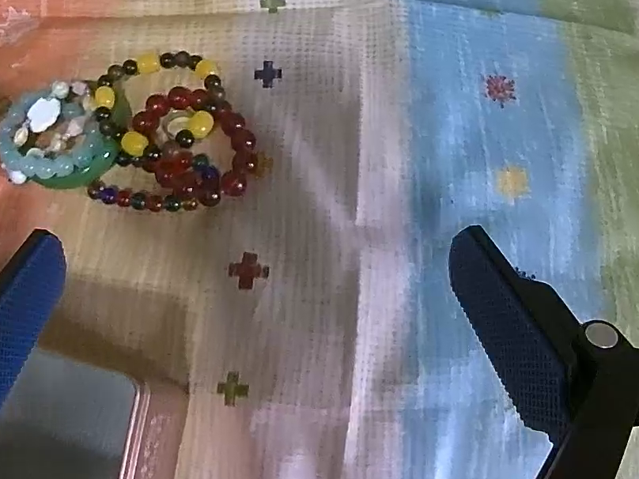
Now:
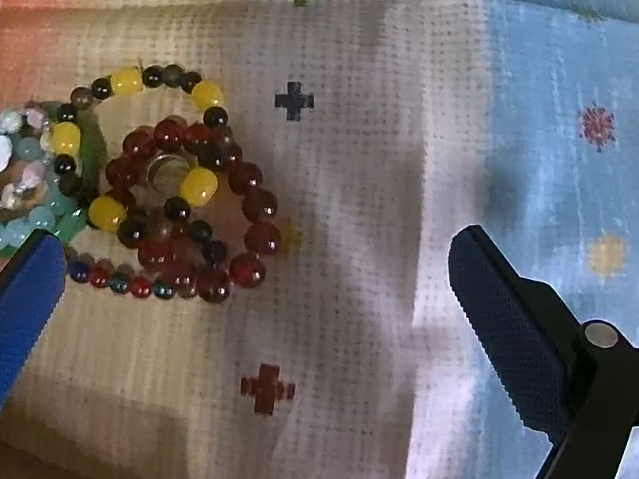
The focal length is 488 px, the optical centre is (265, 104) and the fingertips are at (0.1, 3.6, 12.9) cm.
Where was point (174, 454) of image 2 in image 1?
[175, 334]
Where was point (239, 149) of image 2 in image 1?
[229, 104]
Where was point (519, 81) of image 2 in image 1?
[431, 55]
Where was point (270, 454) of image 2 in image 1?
[250, 318]
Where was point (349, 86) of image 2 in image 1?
[306, 62]
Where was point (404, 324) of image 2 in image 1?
[349, 222]
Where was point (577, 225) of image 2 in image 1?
[484, 157]
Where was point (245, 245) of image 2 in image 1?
[232, 166]
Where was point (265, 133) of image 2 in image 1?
[247, 94]
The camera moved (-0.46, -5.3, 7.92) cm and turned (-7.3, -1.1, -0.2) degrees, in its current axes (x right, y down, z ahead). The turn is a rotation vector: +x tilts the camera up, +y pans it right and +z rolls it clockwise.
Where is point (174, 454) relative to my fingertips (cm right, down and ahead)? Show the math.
Match in image 1: (175, 334)
Lens distortion: too large to triangulate
Depth ~ 14.9 cm
Right of the camera ~ -3.5 cm
Down from the camera ~ 13.4 cm
Offset = (right, down, depth) - fingertips = (-3.5, 13.4, 14.9) - (0.1, 3.6, 12.9) = (-3.6, 9.8, 2.0) cm
Between the fingers? no
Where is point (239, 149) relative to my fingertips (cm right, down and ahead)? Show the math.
Match in image 1: (229, 104)
Lens distortion: small
Without the rotation = (229, 104) rotated by (7.3, 1.1, 0.2) degrees = (238, 41)
Disparity in y = 41 - 149 = -108 px
Pixels from centre = 41 - 104 = -63 px
Depth = (focal length * move down - pixels from centre * move ahead) / disparity = (488 * (-5.3) - (-63) * 7.92) / (-108) = (-2586.4 - (-498.96)) / (-108) = -2087.44 / (-108) = 19.3 cm
Right of the camera = (x - centre x) * depth / focal length = (239 - 265) * 19.3 / 488 = -1.0 cm
Down from the camera = (y - centre y) * depth / focal length = (149 - 104) * 19.3 / 488 = 1.8 cm
Offset = (right, down, depth) - fingertips = (-1.0, 1.8, 19.3) - (0.1, 3.6, 12.9) = (-1.1, -1.8, 6.4) cm
Between the fingers? no
